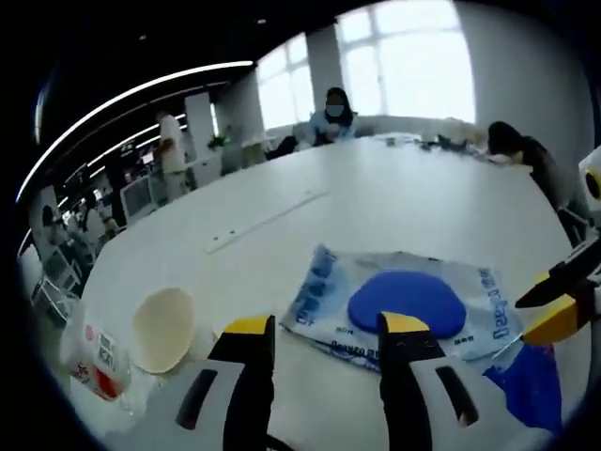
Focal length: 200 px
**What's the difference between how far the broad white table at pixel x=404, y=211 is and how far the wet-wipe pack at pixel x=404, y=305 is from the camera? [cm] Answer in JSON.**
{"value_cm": 17.0}

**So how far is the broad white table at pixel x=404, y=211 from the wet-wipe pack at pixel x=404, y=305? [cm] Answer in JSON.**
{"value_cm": 21.0}

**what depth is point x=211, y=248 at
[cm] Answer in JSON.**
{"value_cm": 31.0}

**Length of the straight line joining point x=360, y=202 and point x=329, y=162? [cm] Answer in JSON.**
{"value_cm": 39.9}

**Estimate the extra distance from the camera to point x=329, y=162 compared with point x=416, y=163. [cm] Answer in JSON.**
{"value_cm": 10.6}

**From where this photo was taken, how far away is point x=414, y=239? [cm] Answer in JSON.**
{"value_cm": 25.9}

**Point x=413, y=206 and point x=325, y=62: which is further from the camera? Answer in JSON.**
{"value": "point x=325, y=62"}

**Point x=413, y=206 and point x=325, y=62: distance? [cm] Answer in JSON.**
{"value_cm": 308.8}

